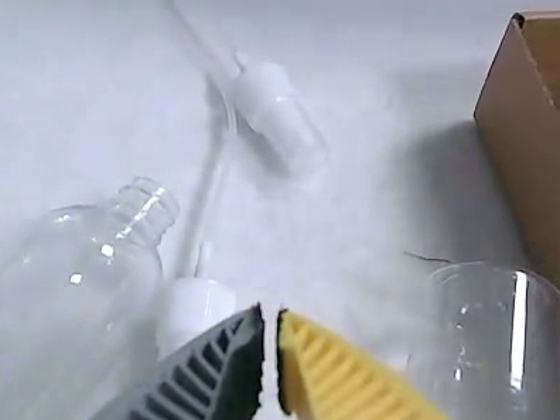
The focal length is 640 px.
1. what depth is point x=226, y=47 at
284 mm
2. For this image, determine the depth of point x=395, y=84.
274 mm
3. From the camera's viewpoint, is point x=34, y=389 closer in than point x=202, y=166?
yes
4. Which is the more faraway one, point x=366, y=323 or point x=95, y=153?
point x=95, y=153
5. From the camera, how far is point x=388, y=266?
221 mm
